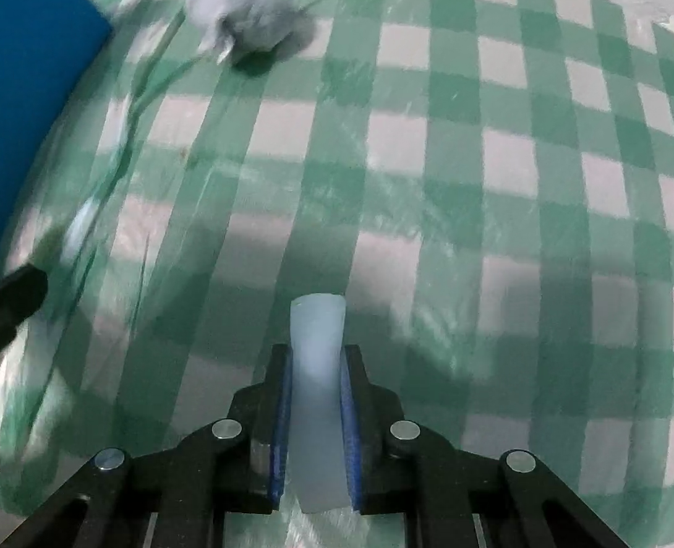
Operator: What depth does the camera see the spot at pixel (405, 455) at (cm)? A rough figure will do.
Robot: 7
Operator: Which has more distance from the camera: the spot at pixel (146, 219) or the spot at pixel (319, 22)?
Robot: spot at pixel (319, 22)
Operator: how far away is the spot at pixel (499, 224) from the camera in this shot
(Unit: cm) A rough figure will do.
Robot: 17
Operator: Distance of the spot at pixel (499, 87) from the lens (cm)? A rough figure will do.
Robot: 18
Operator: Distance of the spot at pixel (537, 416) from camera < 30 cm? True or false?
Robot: true
